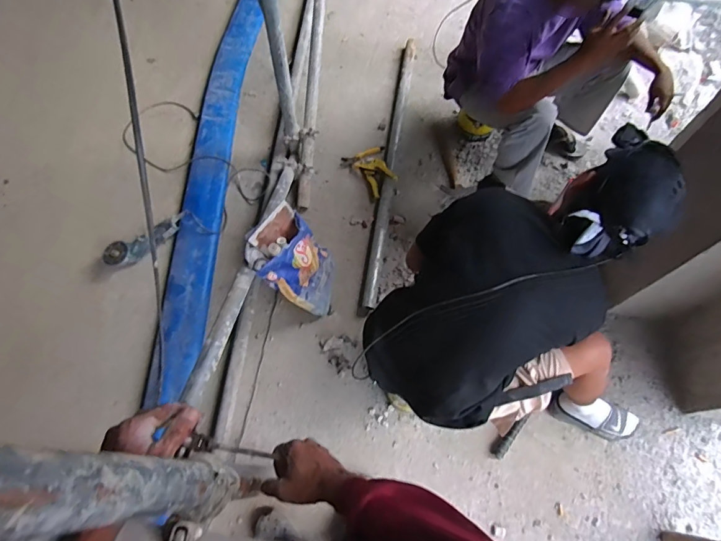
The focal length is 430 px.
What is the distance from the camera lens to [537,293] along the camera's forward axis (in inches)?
35.25

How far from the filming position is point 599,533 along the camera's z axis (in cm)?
125.6

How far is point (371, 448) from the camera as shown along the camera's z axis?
1.36 meters

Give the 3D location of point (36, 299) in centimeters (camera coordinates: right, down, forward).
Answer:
(-120.2, 10.9, 160.7)

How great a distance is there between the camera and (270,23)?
1.25 metres

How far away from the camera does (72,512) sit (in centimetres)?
24.8

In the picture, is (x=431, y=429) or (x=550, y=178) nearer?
(x=431, y=429)

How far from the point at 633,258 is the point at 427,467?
0.87 m

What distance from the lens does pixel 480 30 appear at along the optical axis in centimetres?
131.0

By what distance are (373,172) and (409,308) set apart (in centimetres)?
91.4

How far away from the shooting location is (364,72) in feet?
6.70

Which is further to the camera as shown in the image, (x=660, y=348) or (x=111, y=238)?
(x=111, y=238)

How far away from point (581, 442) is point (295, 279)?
3.383ft

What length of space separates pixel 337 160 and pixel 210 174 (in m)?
0.51

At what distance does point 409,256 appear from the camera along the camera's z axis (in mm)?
1125

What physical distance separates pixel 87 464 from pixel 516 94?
1371mm

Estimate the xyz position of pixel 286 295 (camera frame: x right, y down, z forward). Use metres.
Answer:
(-0.232, 0.077, 1.368)

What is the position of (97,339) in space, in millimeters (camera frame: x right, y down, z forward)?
(-917, 241, 1509)

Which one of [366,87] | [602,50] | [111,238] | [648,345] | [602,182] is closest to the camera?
[602,182]

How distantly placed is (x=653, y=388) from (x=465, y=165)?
103.8cm

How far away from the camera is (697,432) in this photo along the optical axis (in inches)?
53.67

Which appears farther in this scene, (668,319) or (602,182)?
(668,319)

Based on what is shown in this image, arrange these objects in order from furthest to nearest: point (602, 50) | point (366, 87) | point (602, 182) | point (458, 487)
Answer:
point (366, 87)
point (458, 487)
point (602, 50)
point (602, 182)
